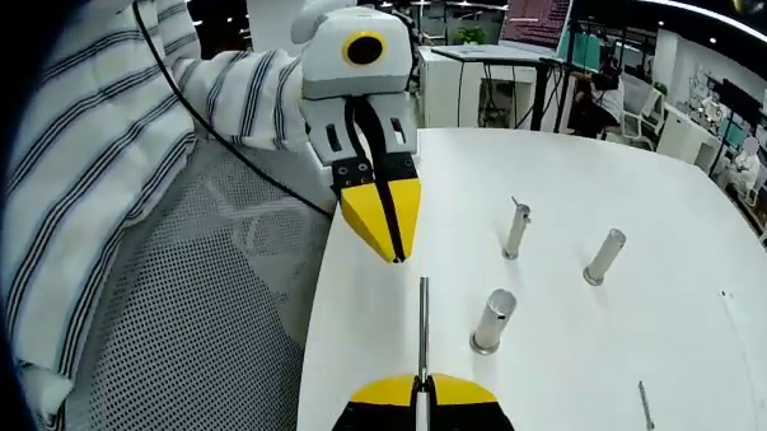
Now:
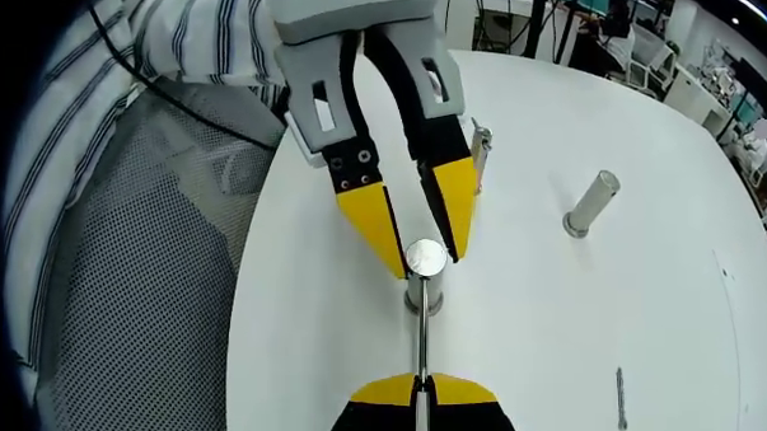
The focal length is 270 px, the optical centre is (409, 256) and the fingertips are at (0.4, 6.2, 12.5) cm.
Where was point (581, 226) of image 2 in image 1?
[598, 276]
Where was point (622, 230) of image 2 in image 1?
[631, 274]
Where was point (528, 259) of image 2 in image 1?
[559, 307]
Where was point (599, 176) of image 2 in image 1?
[610, 233]
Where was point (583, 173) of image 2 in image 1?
[595, 232]
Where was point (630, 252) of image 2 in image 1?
[639, 291]
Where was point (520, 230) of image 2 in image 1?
[551, 285]
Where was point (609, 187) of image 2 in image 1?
[618, 241]
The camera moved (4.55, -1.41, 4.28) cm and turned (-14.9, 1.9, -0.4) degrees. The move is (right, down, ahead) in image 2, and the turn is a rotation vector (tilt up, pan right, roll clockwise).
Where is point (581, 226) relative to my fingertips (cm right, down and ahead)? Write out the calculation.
In image 1: (598, 276)
Lens distortion: too large to triangulate
Estimated depth ≈ 19.4 cm
Right of the camera ≈ 14.6 cm
Down from the camera ≈ -2.5 cm
Offset = (right, down, depth) − fingertips = (14.6, -2.5, 19.4) − (0.4, 6.2, 12.5) = (14.2, -8.7, 6.9) cm
Is that point where the fingertips would close? no
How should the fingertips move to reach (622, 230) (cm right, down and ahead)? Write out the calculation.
In image 1: (631, 274)
Lens distortion: too large to triangulate
Estimated depth ≈ 20.5 cm
Right of the camera ≈ 21.2 cm
Down from the camera ≈ -2.6 cm
Offset = (right, down, depth) − fingertips = (21.2, -2.6, 20.5) − (0.4, 6.2, 12.5) = (20.8, -8.8, 8.0) cm
Is that point where the fingertips would close? no
